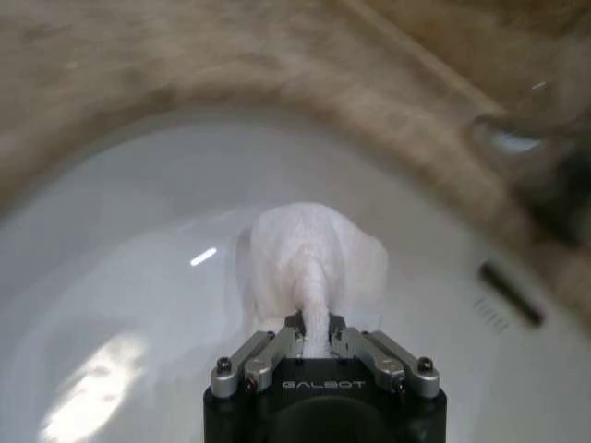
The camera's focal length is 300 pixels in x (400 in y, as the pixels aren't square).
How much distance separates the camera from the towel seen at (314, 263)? 21.5cm
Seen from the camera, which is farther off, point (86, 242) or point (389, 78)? point (389, 78)
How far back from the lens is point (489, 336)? 24.4cm
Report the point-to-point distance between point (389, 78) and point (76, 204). 25.9cm
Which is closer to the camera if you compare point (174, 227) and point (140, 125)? point (140, 125)
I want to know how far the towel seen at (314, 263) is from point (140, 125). 14.4cm
